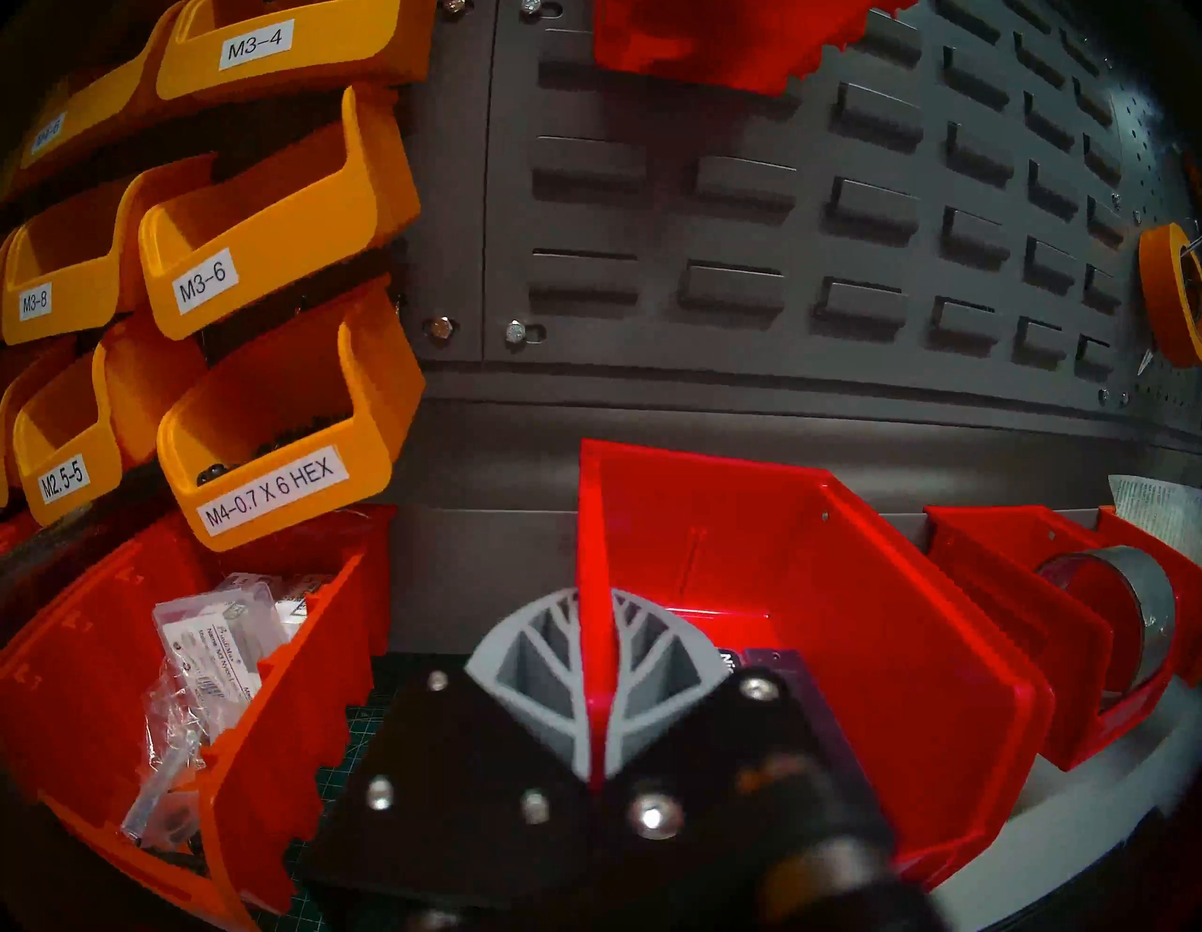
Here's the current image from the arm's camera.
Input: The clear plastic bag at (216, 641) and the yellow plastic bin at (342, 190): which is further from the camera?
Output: The clear plastic bag.
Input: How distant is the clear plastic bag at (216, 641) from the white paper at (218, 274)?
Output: 12.6 cm.
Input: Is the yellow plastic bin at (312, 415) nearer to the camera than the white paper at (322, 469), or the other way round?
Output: The white paper.
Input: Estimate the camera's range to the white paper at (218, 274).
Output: 12.1 cm.
